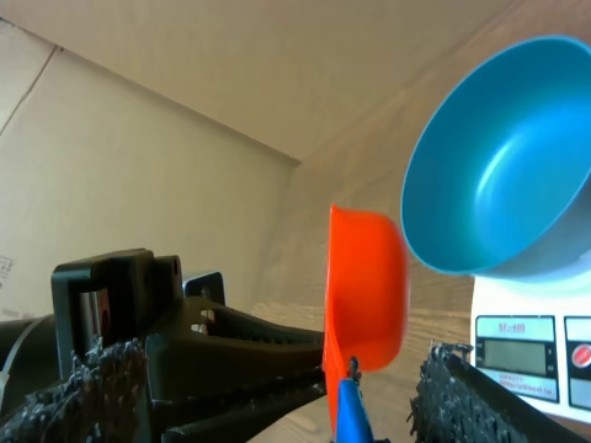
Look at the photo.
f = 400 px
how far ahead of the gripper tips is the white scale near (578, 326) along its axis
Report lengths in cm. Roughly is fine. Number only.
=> 13
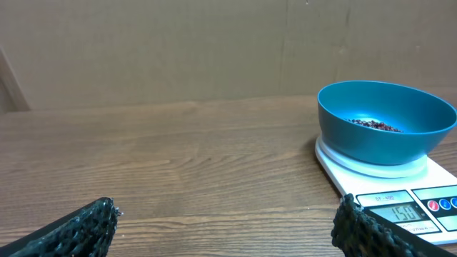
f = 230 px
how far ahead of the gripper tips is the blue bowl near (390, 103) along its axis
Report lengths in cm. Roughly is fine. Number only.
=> 29
